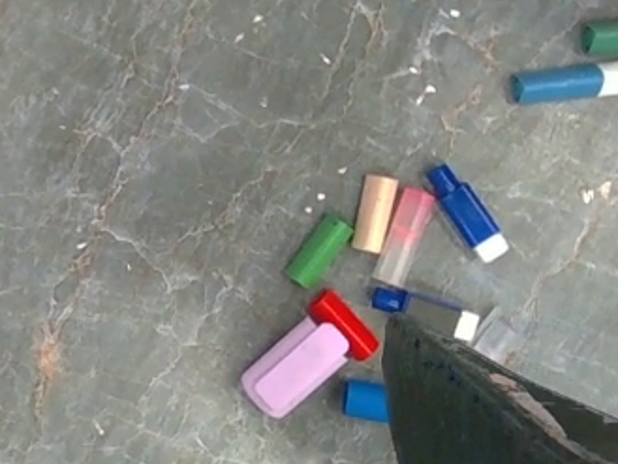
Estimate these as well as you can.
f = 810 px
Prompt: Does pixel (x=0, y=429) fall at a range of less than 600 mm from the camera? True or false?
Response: true

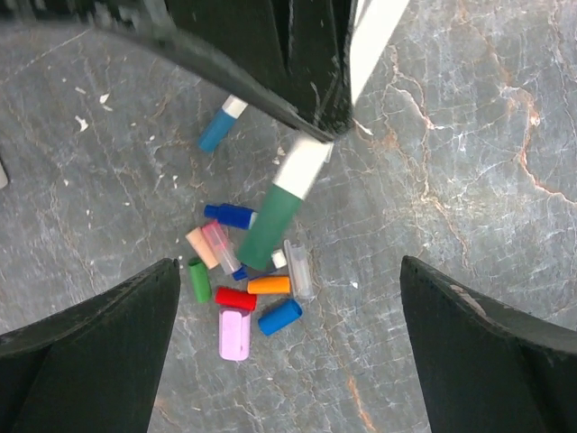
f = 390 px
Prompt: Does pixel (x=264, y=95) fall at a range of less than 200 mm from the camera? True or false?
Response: true

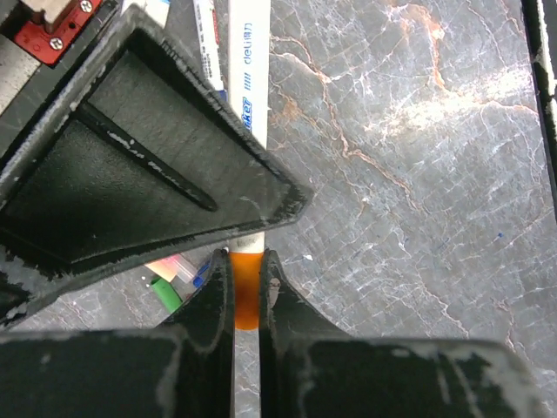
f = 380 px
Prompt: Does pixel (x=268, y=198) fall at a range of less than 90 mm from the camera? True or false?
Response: false

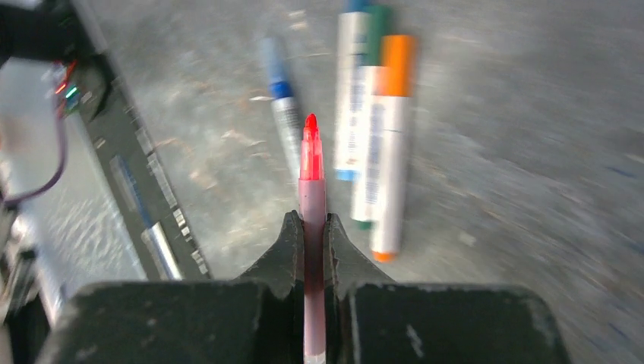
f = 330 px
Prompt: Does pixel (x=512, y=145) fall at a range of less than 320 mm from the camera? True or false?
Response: true

